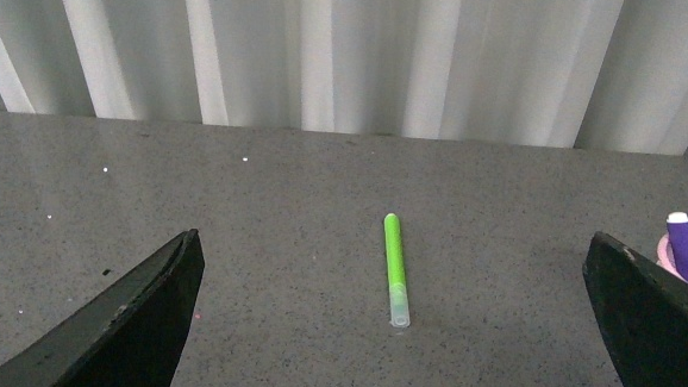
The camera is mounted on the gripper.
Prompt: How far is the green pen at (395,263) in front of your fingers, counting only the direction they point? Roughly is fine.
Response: That'd be 26 centimeters.

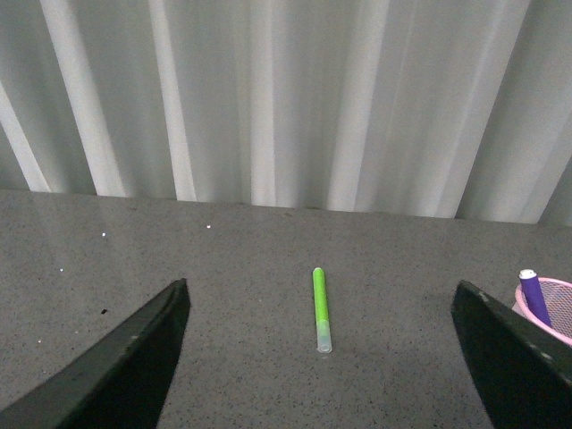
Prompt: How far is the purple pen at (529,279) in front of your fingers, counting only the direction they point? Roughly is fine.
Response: That'd be 20 centimeters.

